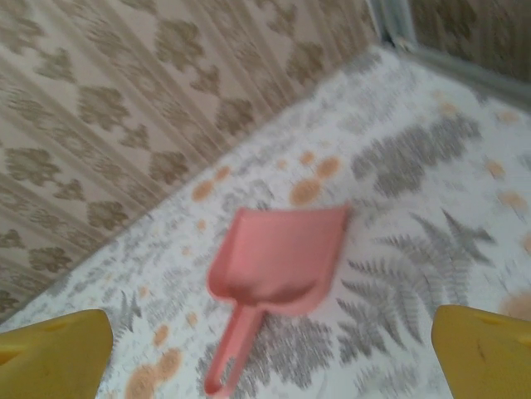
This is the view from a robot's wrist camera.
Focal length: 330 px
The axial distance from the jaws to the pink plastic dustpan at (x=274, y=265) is 214 millimeters.
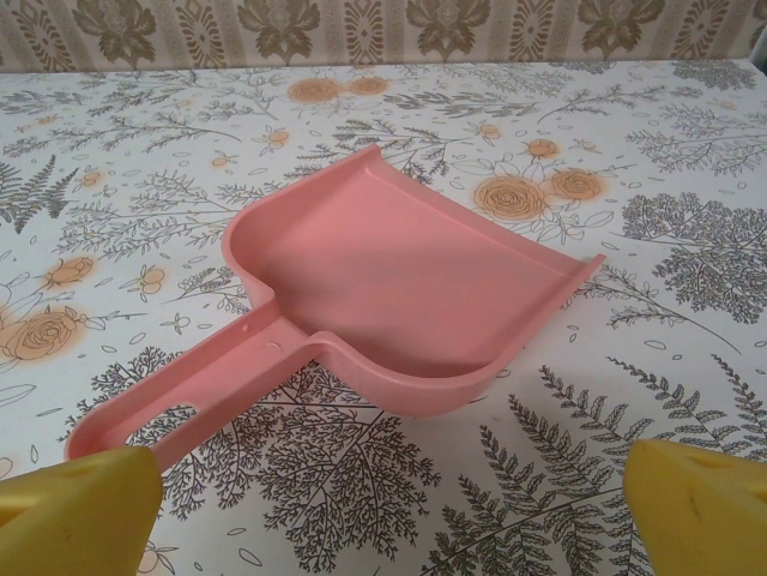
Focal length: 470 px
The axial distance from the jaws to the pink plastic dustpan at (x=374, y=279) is 136 millimeters.
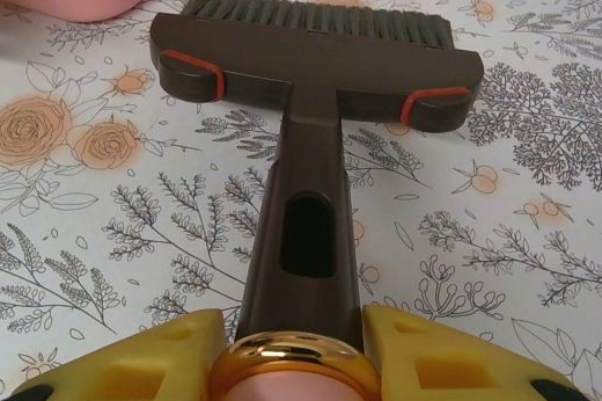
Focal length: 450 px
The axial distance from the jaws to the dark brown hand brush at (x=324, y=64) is 100 millimeters.
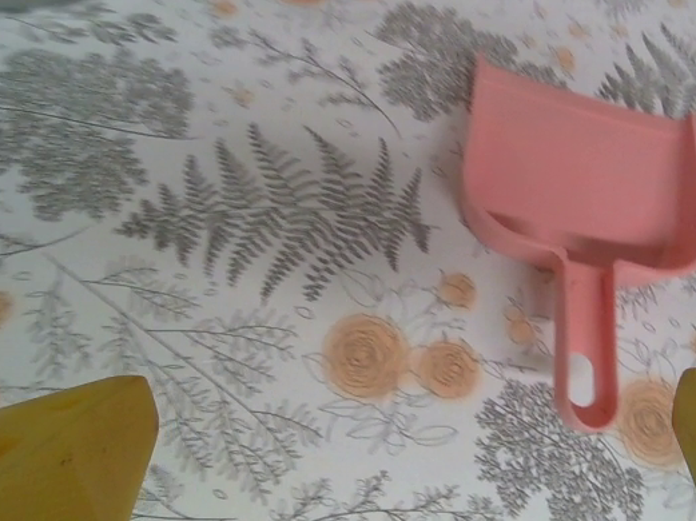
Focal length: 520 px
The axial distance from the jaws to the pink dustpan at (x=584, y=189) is 205 millimeters.
